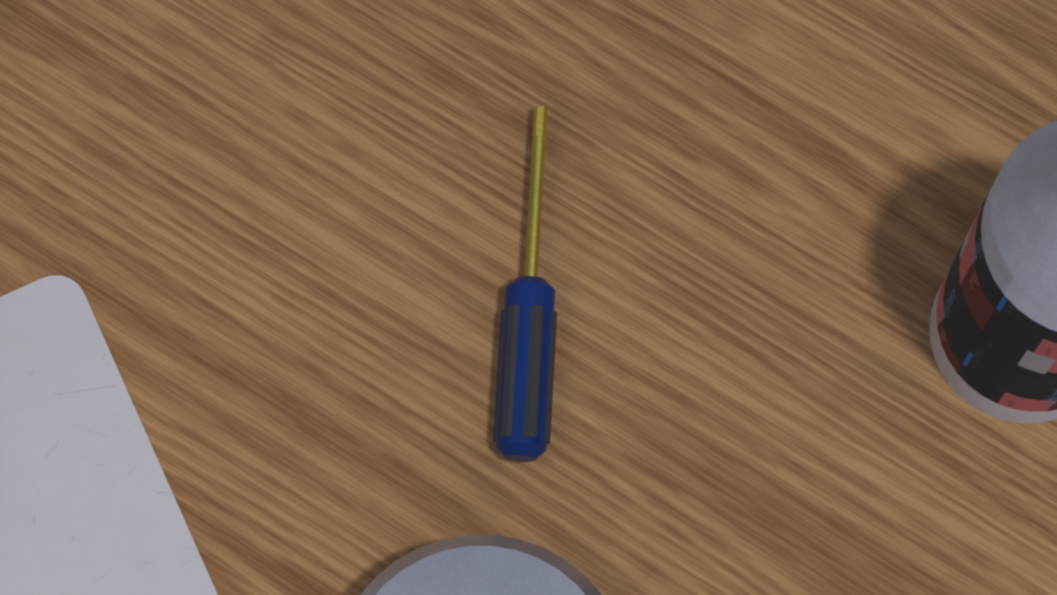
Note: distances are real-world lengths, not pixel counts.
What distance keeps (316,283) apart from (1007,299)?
21.8 centimetres

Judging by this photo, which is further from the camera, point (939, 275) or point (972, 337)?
point (939, 275)

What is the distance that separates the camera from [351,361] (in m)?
0.73

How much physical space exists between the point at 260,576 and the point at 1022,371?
9.06 inches

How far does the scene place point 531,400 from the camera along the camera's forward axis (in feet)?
2.32

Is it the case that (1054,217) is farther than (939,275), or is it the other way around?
(939,275)

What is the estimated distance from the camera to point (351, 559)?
2.335ft

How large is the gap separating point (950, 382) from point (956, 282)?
0.05m

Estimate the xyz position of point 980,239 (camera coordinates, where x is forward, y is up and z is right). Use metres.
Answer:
(0.637, 0.015, 0.120)

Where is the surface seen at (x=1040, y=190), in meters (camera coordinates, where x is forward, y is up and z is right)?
(0.603, 0.027, 0.129)

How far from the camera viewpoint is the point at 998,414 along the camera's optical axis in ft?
2.35

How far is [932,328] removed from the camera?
724 millimetres

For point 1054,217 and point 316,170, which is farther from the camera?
point 316,170

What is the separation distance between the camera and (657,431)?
721 millimetres

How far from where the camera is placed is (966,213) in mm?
739

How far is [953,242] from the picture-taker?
736 mm

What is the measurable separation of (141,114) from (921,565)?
278 mm
